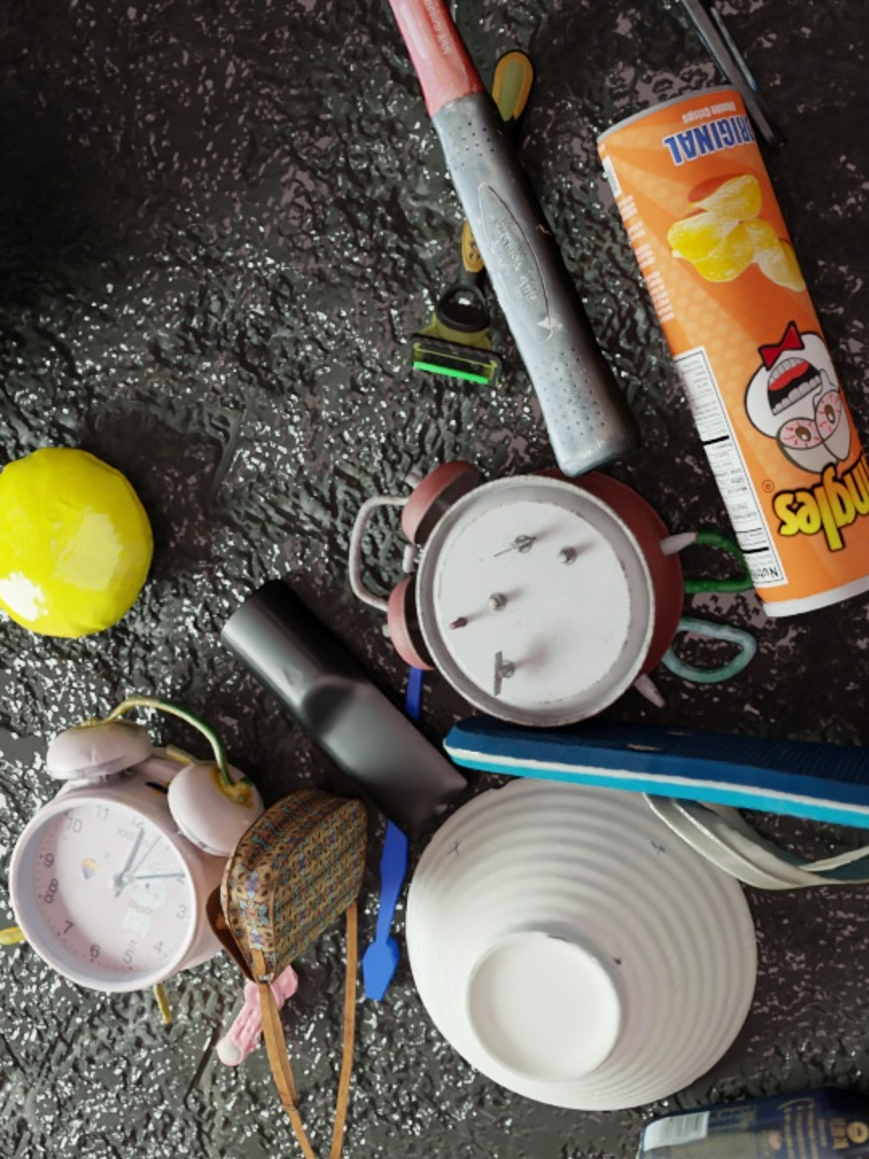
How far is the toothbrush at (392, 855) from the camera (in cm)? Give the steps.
Edges: (423, 672), (373, 999)
Actual size across the view ≈ 16.4 cm
Size in the image = sqrt((423 - 373)^2 + (999 - 672)^2) = 331 px
Focal length ≈ 1480 px
Depth = focal length * actual size / size in the image = 1480 * 16.4 / 331 = 73.3 cm
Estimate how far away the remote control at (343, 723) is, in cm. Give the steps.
Edges: (243, 600), (439, 816)
Actual size across the view ≈ 14.0 cm
Size in the image = sqrt((439 - 243)^2 + (816 - 600)^2) = 292 px
Depth = focal length * actual size / size in the image = 1480 * 14.0 / 292 = 71.0 cm
